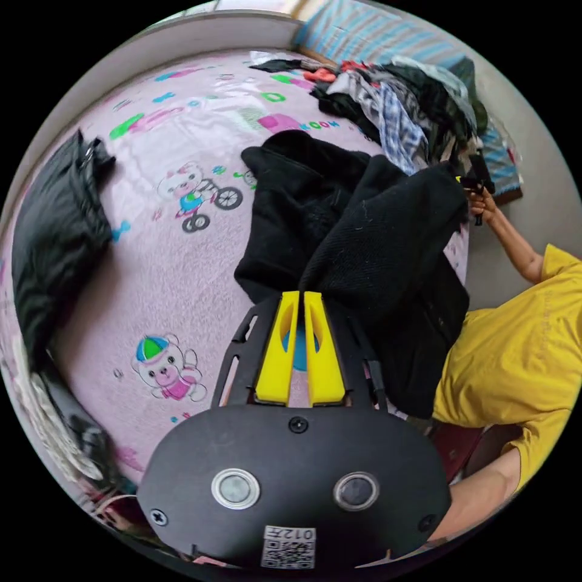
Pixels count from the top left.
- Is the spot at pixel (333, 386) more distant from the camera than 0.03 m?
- yes
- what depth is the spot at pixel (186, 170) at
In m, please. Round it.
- about 0.22 m
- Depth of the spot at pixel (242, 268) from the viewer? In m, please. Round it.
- about 0.20 m
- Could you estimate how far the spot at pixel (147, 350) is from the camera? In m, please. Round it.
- about 0.19 m
